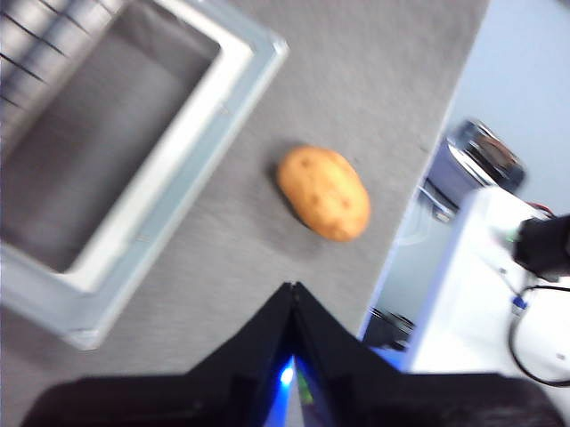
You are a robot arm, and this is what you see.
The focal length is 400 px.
[request] Looking at this photo, what's the depth of the dark grey table at pixel [374, 79]?
[reply] 43 centimetres
[request] Quick one: how much further out is pixel [525, 265] than the potato at pixel [323, 191]?
[reply] 7 centimetres
[request] In this image, is pixel [270, 201] over 90 centimetres away from the camera? (Y/N)
[reply] N
[request] what is distance of pixel [144, 289] to the camera
[reply] 34 centimetres
[request] Am I right that pixel [523, 207] is closer to the camera than pixel [46, 359], or not? (Y/N)
[reply] N
[request] camera to pixel [270, 16] distance pls
[reply] 41 centimetres
[request] Where along the depth axis is pixel [14, 407], counting from the camera?
[reply] 31 centimetres
